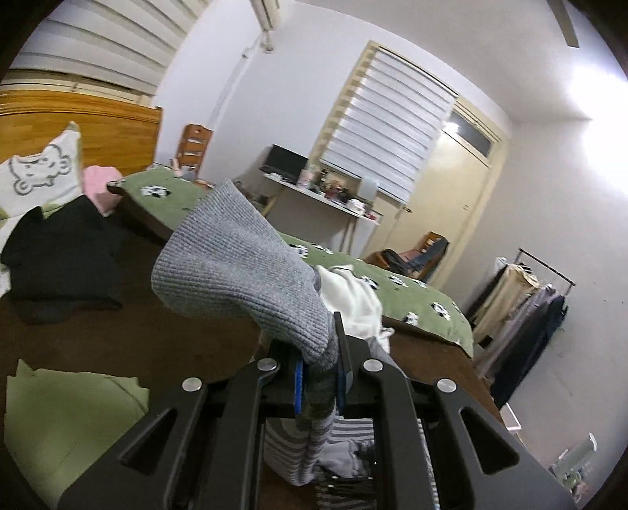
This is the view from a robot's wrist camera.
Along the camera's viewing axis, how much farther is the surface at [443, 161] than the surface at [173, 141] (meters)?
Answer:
~0.70 metres
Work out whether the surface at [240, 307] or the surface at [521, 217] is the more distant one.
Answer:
the surface at [521, 217]
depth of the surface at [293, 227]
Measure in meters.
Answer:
~2.26 metres
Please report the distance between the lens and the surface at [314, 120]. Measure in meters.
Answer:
~1.97 metres
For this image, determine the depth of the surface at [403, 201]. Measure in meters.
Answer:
~2.22 metres
